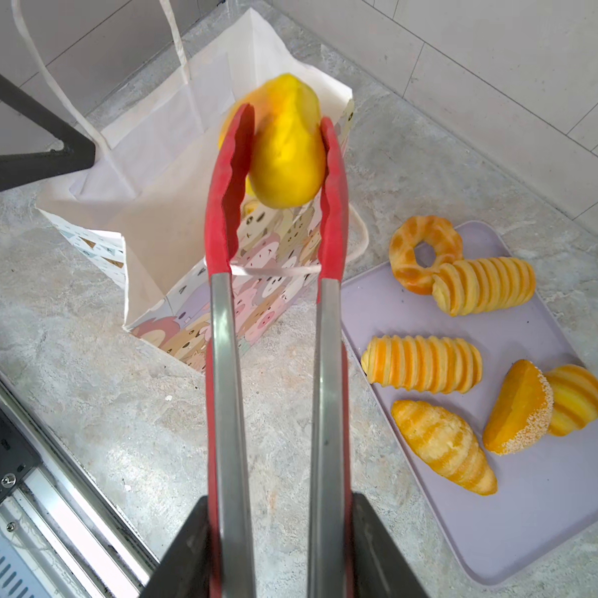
As for the tray and the bag, the farther away is the tray.
In reality, the smooth orange-yellow oval bread at column 435, row 430 is 64 millimetres wide.
In camera coordinates, the smooth orange-yellow oval bread at column 435, row 430 has a depth of 391 millimetres.
